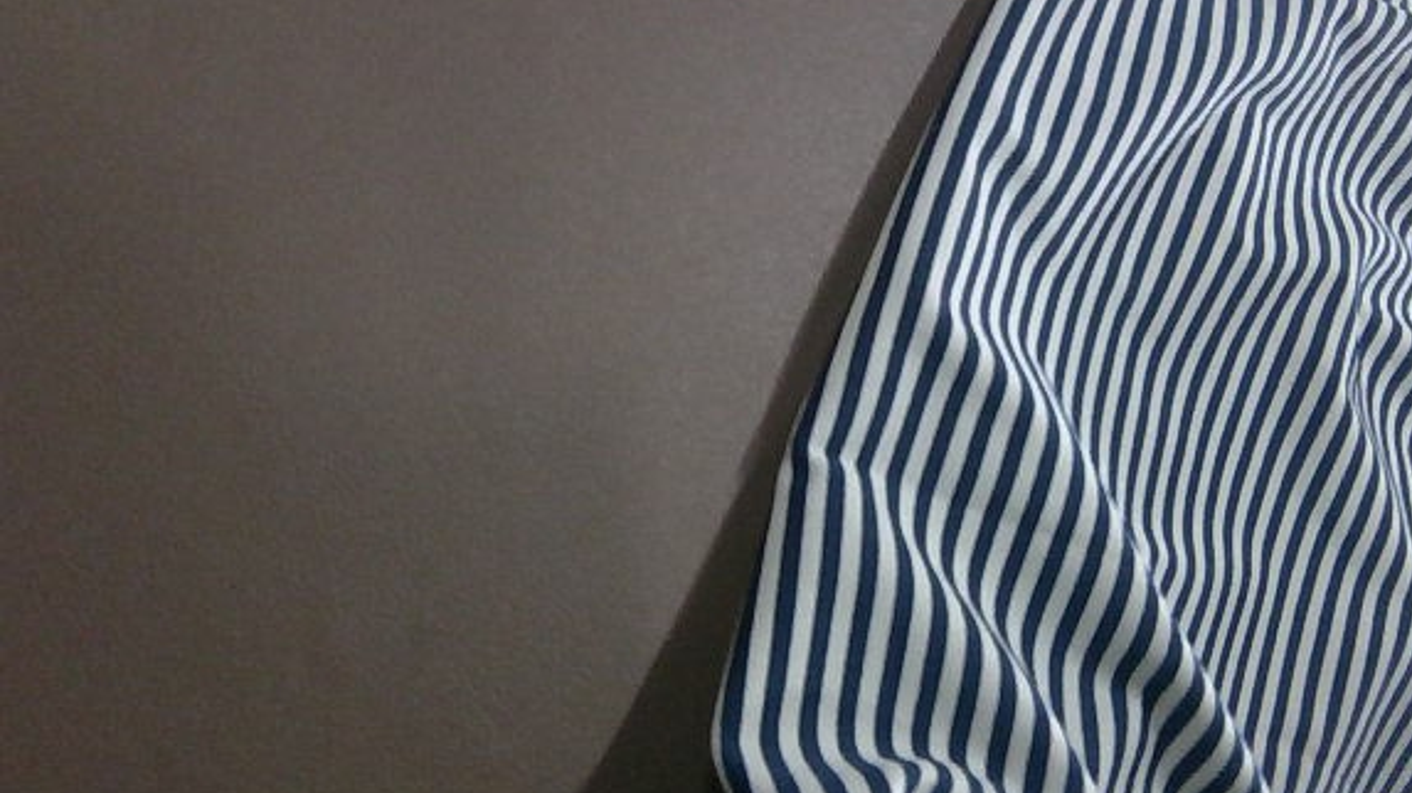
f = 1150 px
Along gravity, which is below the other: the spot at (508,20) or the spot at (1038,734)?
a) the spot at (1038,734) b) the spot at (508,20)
b
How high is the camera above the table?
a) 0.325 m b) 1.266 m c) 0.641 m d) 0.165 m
d
